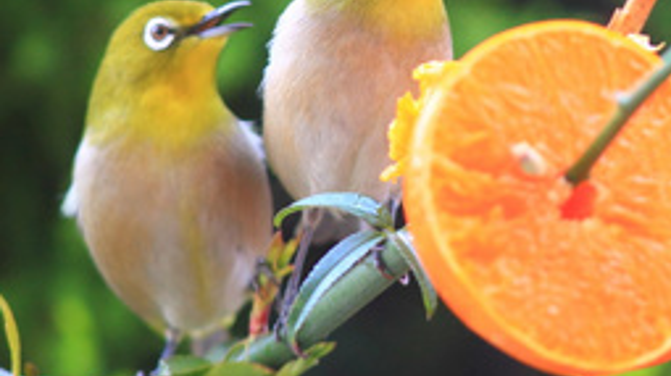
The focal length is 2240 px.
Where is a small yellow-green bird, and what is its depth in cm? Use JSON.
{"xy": [172, 174], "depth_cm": 53.2}
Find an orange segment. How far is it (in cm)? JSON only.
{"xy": [559, 232], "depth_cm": 37.6}
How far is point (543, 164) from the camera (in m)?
0.37
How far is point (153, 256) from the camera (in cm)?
55.4
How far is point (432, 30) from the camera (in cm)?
45.9
